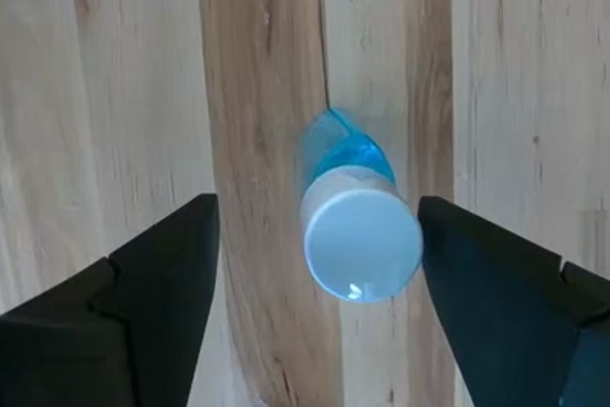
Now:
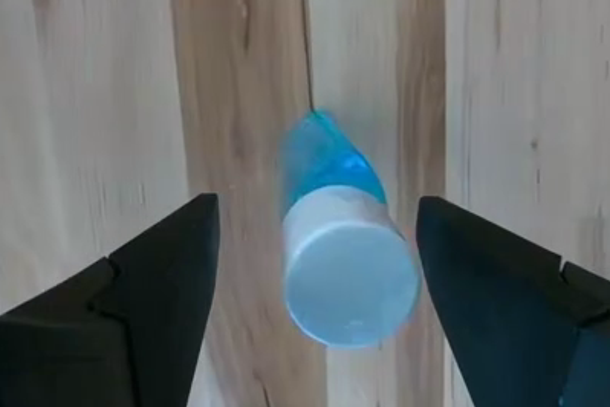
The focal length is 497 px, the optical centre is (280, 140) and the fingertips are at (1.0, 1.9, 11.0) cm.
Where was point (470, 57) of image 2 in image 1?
[475, 58]
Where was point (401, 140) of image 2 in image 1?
[411, 136]
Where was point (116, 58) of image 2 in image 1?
[150, 61]
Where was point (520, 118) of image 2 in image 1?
[523, 116]
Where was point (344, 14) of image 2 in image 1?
[358, 19]
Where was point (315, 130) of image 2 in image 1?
[330, 126]
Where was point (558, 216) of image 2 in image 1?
[560, 209]
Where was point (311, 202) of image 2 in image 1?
[326, 181]
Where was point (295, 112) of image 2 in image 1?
[313, 110]
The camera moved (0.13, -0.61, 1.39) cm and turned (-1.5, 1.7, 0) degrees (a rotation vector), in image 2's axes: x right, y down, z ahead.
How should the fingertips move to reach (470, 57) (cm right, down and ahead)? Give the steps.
Same point in image 1: (475, 58)
Lens distortion: small
Without the rotation = (475, 58) rotated by (1.5, -1.7, 0) degrees = (459, 46)
Disparity in x = 459 − 470 = -11 px
Pixels from centre = 459 − 280 = 179 px
Depth = (focal length × move right − pixels from centre × move ahead) ÷ disparity = (497 × 0.13 − 179 × 1.39) ÷ (-11) = (64.61 − 248.81) ÷ (-11) = -184.2 ÷ (-11) = 16.7 cm
Right of the camera = (x − centre x) × depth ÷ focal length = (470 − 280) × 16.7 ÷ 497 = 6.4 cm
Down from the camera = (y − centre y) × depth ÷ focal length = (57 − 140) × 16.7 ÷ 497 = -2.8 cm
Offset = (right, down, depth) − fingertips = (6.4, -2.8, 16.7) − (1.0, 1.9, 11.0) = (5.4, -4.7, 5.7) cm
Would closing now pinch that exact spot? no
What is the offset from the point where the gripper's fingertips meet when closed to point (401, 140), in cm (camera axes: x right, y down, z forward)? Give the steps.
Same point in image 1: (411, 136)
Lens distortion: small
Without the rotation = (411, 136) rotated by (1.5, -1.7, 0) degrees = (395, 123)
Disparity in y = 123 − 140 = -17 px
Pixels from centre = 123 − 140 = -17 px
Depth = (focal length × move down − pixels from centre × move ahead) ÷ disparity = (497 × (-0.61) − (-17) × 1.39) ÷ (-17) = (-303.17 − (-23.63)) ÷ (-17) = -279.54 ÷ (-17) = 16.4 cm
Right of the camera = (x − centre x) × depth ÷ focal length = (401 − 280) × 16.4 ÷ 497 = 4.0 cm
Down from the camera = (y − centre y) × depth ÷ focal length = (140 − 140) × 16.4 ÷ 497 = 0.0 cm
Offset = (right, down, depth) − fingertips = (4.0, 0.0, 16.4) − (1.0, 1.9, 11.0) = (3.0, -1.9, 5.4) cm
Would closing now pinch that exact spot? no
